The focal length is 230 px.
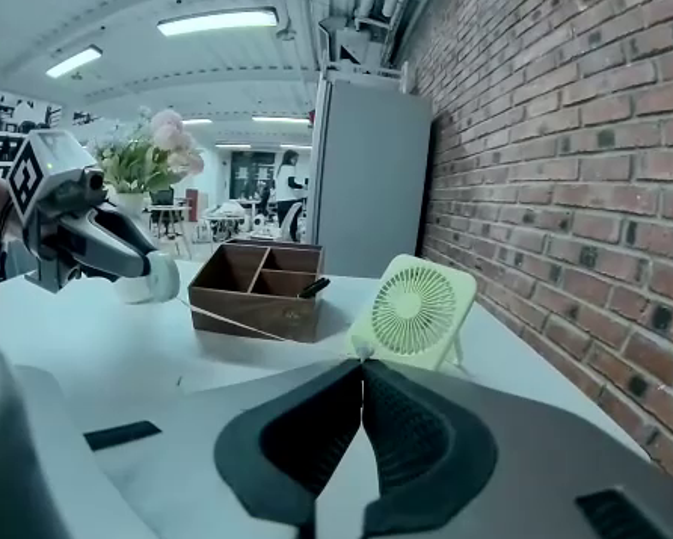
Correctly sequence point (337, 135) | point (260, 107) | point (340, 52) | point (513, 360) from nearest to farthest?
point (513, 360) < point (337, 135) < point (340, 52) < point (260, 107)

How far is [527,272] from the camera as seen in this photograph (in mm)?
461

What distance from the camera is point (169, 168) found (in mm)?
343

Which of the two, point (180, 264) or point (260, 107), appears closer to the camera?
point (180, 264)

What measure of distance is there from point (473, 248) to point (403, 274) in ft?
1.838

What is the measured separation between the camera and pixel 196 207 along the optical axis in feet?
14.309

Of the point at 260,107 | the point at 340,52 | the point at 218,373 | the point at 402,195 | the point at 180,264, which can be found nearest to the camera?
the point at 218,373

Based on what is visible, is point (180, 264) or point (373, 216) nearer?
point (180, 264)

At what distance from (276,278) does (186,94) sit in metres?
5.218

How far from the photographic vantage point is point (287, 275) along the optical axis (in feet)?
1.201

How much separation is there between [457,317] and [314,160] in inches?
37.71

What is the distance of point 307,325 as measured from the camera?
0.330 metres

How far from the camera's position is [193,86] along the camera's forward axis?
303.9 cm

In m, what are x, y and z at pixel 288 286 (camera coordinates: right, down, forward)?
(-0.077, 0.027, 0.370)

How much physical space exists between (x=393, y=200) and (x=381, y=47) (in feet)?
6.510

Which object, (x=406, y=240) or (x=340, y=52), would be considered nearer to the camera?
(x=406, y=240)

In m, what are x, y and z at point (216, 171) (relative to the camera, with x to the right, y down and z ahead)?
(-2.487, -1.948, 4.204)

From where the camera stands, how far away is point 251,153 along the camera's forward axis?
405.5 centimetres

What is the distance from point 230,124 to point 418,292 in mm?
5146

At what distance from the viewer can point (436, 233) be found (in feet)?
3.292

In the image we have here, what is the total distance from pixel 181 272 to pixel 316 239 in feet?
2.056

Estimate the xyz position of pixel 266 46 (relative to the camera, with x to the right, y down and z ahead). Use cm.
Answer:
(-103.7, -295.7, 223.6)

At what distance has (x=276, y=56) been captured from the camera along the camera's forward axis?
2.492 metres
